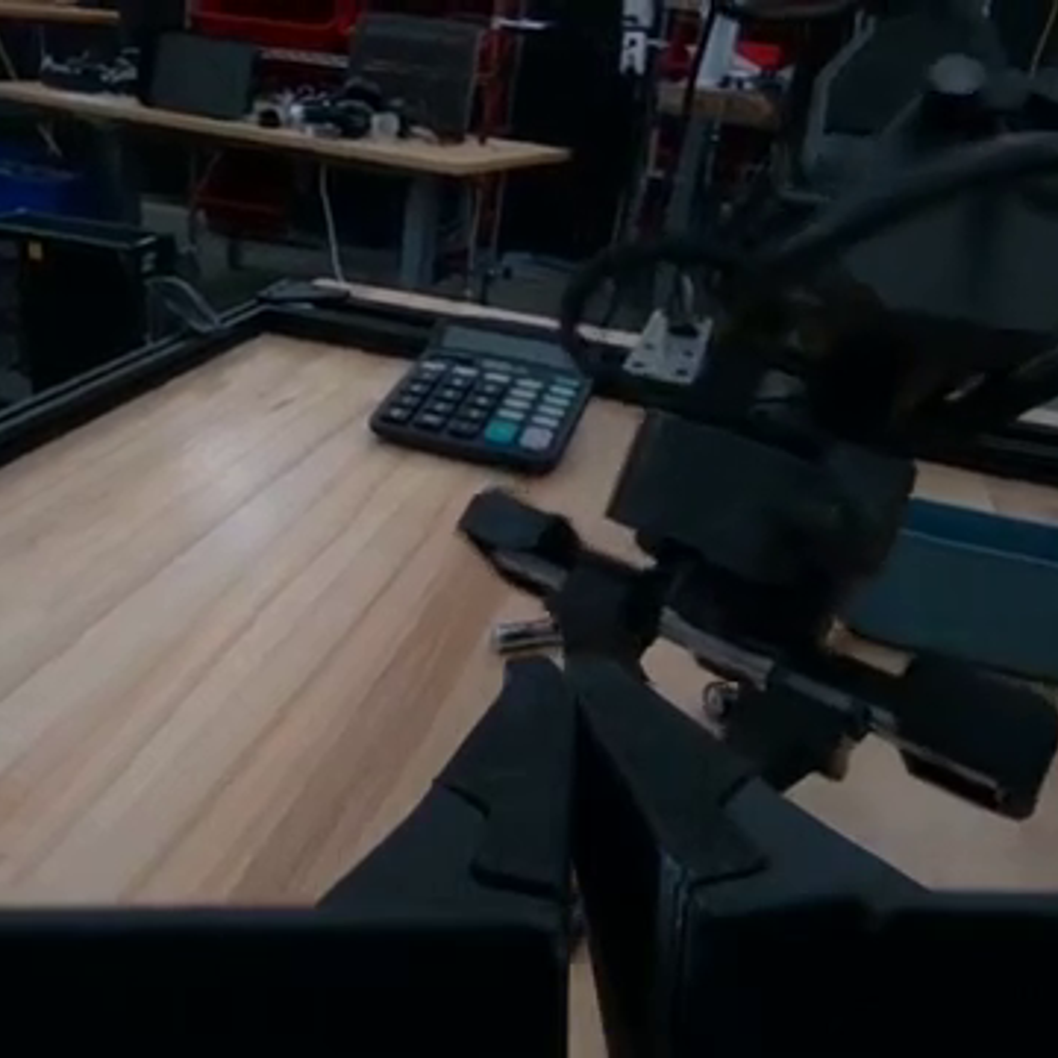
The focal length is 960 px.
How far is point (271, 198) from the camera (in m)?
3.374
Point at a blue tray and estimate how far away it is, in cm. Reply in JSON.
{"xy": [1038, 601], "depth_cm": 39.0}
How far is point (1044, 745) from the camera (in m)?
0.232
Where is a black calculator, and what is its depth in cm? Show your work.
Position in the image: (486, 407)
Edge pixels: (406, 375), (582, 409)
Apparent size = sqrt((582 - 406)^2 + (409 - 375)^2) = 179 px
Real size ≈ 11.6 cm
Depth = focal length * real size / apparent size = 960 * 11.6 / 179 = 62.2 cm
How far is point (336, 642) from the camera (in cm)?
39.1
